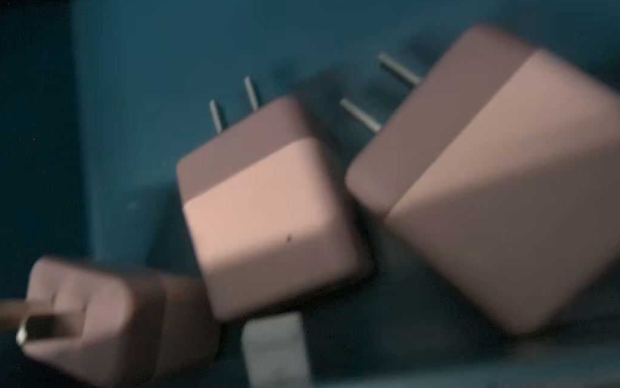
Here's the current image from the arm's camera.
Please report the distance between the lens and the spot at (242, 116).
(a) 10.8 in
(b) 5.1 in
b
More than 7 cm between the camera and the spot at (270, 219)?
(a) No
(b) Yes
b
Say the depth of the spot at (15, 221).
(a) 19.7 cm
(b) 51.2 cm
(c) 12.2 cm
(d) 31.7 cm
c
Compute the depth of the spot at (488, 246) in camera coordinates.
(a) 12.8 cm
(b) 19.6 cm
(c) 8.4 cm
c
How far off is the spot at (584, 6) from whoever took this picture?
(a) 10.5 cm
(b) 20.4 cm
a
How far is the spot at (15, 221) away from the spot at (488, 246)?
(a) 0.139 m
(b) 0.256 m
a
